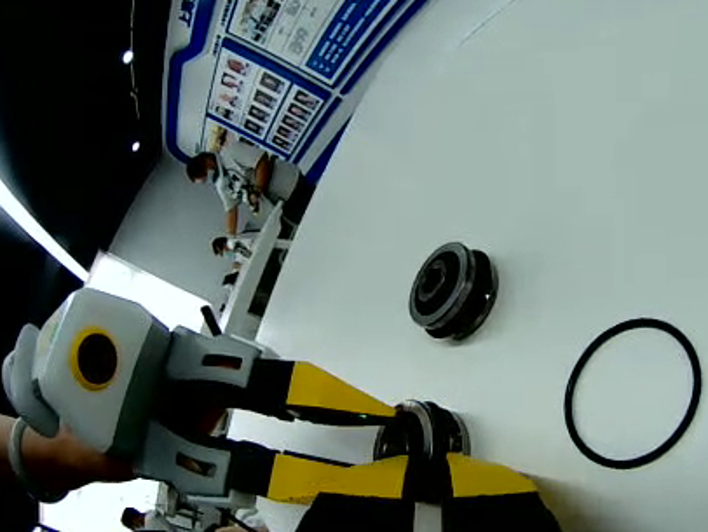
Of the spot at (700, 128) and the spot at (215, 121), the one with the larger depth is the spot at (215, 121).
Of the spot at (616, 400) and the spot at (358, 56), the one with the larger depth is the spot at (358, 56).
The distance between the camera and the spot at (506, 266) comes out to 6 inches.
In camera coordinates, the spot at (288, 487) has a depth of 5 inches.
